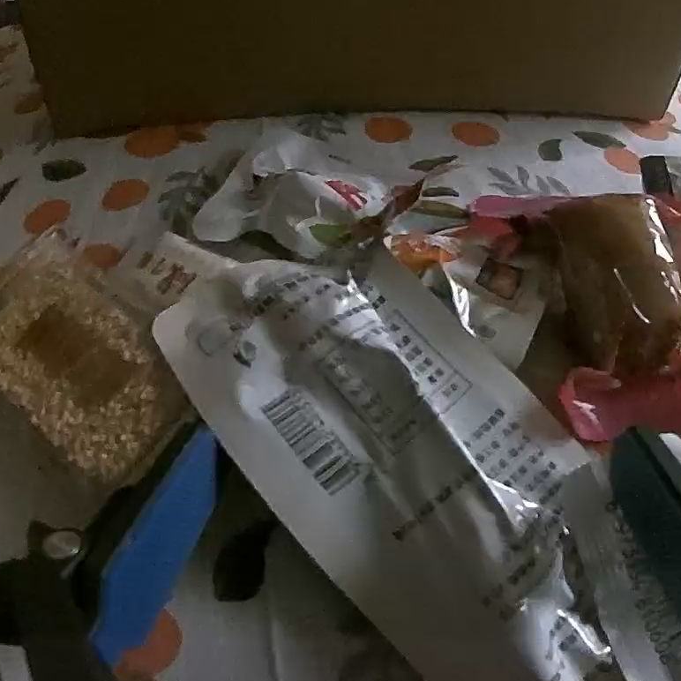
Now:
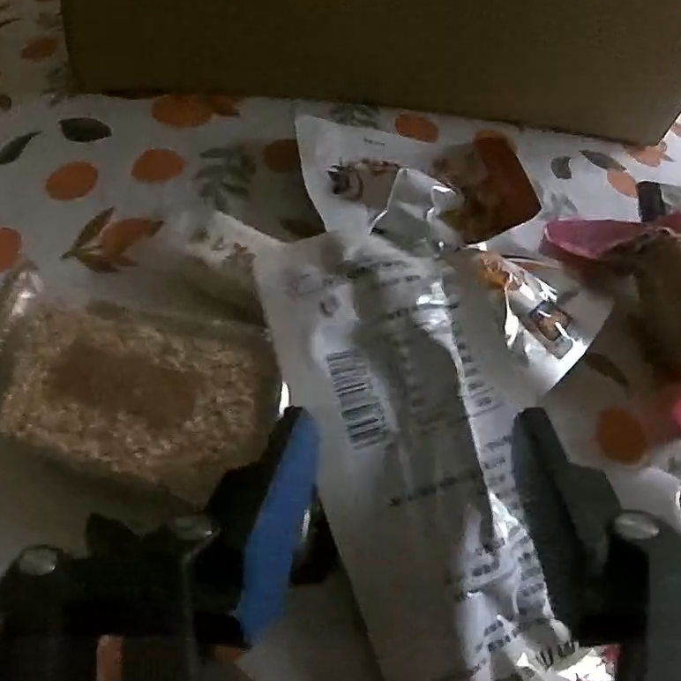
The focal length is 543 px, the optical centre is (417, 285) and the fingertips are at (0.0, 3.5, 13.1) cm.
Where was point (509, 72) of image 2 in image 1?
[480, 62]
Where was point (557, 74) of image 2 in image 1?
[529, 53]
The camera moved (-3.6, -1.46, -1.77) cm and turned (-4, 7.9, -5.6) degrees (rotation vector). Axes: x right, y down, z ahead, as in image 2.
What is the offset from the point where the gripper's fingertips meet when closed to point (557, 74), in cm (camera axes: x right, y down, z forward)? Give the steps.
Match in image 1: (529, 53)
Lens distortion: large, but it has little effect on this depth
Corrected for the turn = (529, 53) rotated by (4, -7.9, 5.6) degrees = (479, 21)
Disparity in x = 479 − 557 = -78 px
Pixels from centre = 479 − 417 = 62 px
Depth = (focal length × move right − pixels from centre × move ahead) / disparity = (543 × (-3.6) − 62 × (-1.77)) / (-78) = (-1954.8 − (-109.74)) / (-78) = -1845.06 / (-78) = 23.7 cm
Right of the camera ≈ 6.6 cm
Down from the camera ≈ -9.9 cm
Offset = (right, down, depth) − fingertips = (6.6, -9.9, 23.7) − (0.0, 3.5, 13.1) = (6.6, -13.4, 10.6) cm
Between the fingers? no
